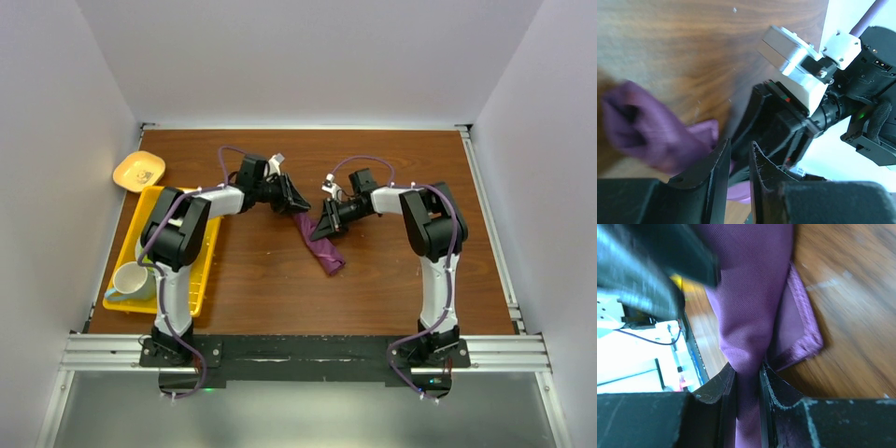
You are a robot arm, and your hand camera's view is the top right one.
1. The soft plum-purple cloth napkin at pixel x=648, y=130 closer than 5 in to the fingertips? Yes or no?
Yes
